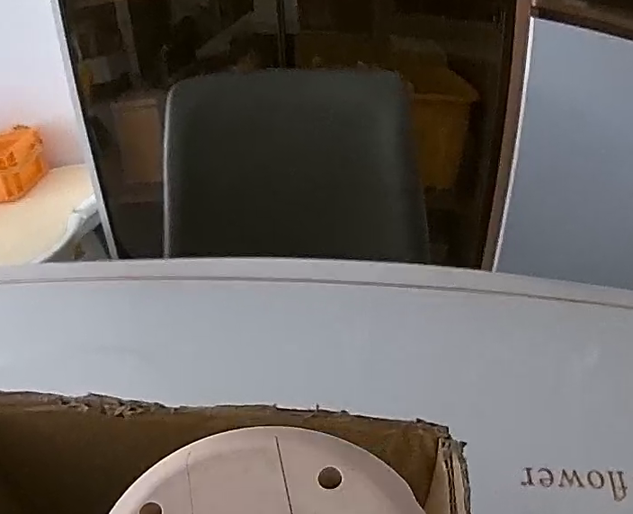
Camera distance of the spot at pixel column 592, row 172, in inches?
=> Approximately 36.8 inches.
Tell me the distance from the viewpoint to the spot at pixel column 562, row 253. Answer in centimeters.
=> Approximately 103.4 centimeters.
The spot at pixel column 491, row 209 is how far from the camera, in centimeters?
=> Approximately 115.2 centimeters.
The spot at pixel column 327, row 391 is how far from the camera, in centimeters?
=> Approximately 43.0 centimeters.
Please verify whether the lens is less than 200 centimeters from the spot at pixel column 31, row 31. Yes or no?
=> Yes.
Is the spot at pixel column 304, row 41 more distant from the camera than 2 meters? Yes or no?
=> No.
